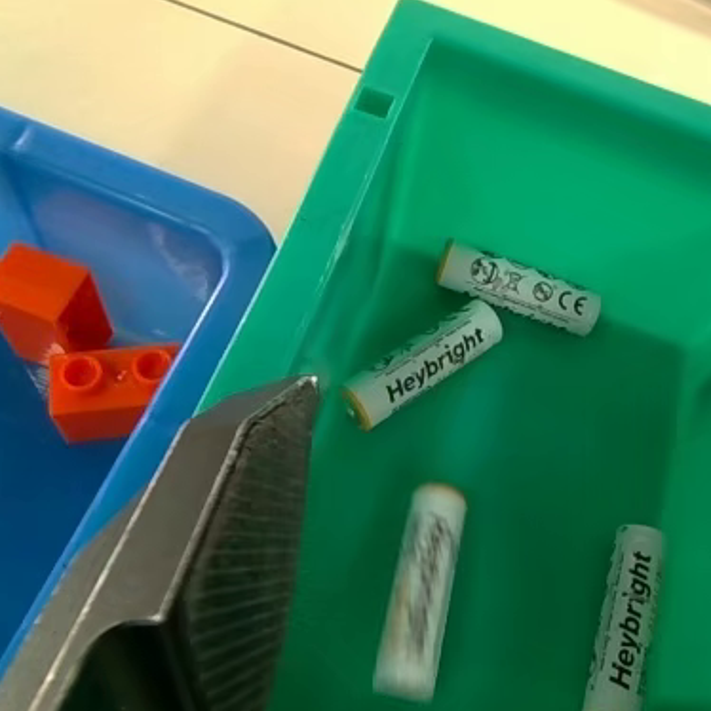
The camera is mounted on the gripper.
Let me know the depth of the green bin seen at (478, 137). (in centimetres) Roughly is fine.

19cm

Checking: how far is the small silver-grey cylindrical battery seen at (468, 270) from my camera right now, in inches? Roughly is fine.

9in

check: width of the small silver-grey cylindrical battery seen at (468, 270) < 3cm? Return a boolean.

True

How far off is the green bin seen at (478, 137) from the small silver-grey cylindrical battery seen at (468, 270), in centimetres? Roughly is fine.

4cm

